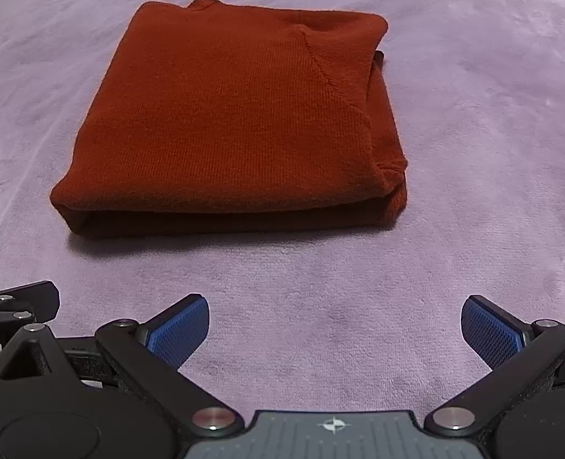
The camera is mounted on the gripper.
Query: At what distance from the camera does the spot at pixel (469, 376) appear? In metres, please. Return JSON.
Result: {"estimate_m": 0.193}
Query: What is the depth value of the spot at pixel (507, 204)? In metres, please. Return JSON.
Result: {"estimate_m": 0.245}
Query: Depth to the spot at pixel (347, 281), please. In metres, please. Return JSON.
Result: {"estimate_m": 0.235}
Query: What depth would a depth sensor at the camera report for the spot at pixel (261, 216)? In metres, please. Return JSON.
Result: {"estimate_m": 0.253}
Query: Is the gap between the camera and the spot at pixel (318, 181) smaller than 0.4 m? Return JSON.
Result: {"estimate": true}
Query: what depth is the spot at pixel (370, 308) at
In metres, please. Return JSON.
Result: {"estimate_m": 0.224}
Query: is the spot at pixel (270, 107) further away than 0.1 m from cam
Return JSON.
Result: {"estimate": true}
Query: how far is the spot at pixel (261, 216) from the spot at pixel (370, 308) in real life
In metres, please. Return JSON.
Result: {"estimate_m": 0.087}
